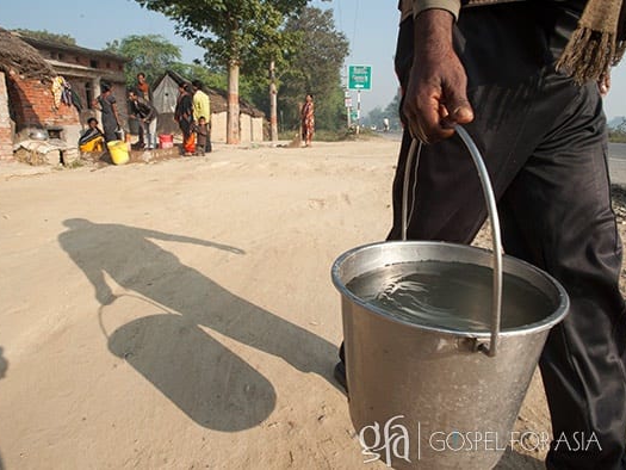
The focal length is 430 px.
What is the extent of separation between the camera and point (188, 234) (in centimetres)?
364

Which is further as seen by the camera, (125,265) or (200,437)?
(125,265)

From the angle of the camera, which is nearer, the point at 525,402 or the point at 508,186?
the point at 508,186

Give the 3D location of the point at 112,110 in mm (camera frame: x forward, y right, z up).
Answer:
(9887, -4543, 2828)

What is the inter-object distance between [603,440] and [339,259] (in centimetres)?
94

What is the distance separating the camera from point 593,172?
123 cm

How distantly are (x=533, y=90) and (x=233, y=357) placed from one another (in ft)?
5.13

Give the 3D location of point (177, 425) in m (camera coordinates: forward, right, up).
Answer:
(1.55, -0.48, -0.68)

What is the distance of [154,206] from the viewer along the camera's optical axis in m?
4.61

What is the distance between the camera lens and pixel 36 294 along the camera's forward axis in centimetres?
251

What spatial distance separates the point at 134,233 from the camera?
3644 millimetres

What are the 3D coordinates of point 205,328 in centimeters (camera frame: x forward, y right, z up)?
(219, -54, -47)

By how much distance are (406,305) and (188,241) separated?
106 inches

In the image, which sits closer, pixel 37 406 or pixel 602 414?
pixel 602 414

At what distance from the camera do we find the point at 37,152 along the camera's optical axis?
875cm

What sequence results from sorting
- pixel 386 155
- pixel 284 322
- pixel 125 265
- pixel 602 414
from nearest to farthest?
pixel 602 414
pixel 284 322
pixel 125 265
pixel 386 155

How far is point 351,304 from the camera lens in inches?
36.4

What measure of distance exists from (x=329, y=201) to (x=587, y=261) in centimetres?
372

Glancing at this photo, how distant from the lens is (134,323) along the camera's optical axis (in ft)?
7.29

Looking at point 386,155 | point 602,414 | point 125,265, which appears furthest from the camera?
point 386,155

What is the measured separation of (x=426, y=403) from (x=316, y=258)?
228 cm

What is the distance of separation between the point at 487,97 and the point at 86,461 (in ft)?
5.47

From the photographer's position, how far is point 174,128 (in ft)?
89.8
